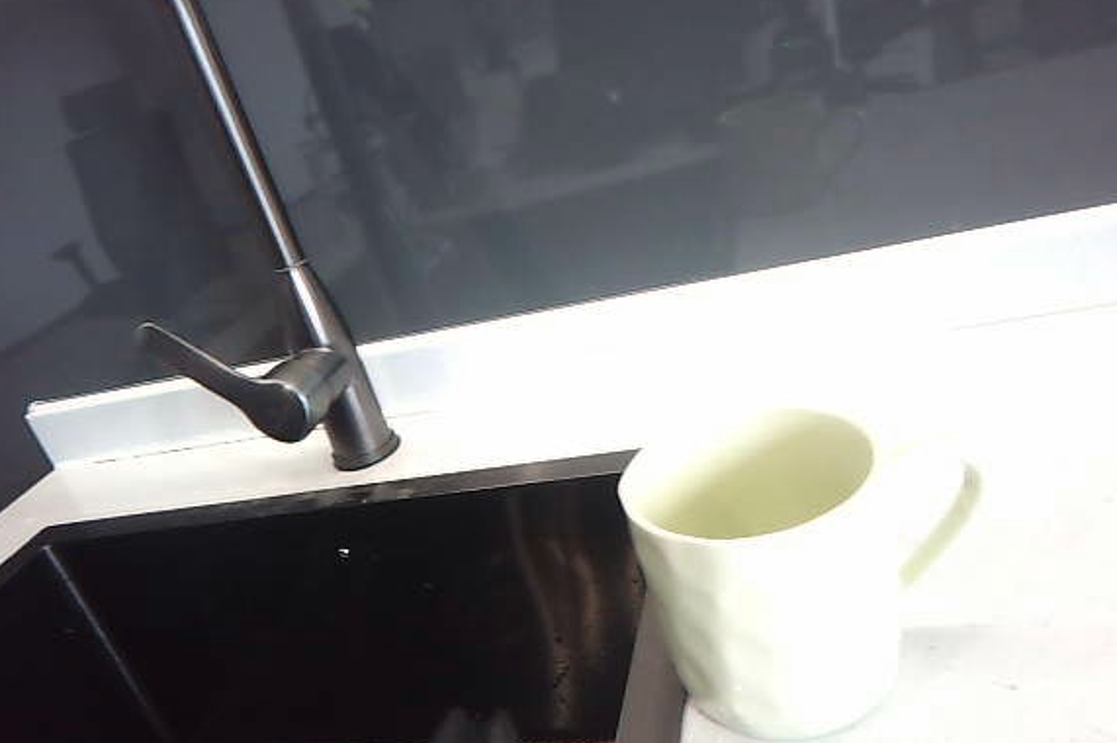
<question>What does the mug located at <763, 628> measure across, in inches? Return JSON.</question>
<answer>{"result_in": 4.1}</answer>
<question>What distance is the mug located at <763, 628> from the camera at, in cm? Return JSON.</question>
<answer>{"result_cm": 28.7}</answer>
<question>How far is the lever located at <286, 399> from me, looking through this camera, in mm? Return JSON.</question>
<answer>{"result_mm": 533}</answer>
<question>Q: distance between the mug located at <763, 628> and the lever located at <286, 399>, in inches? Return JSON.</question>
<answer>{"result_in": 13.6}</answer>
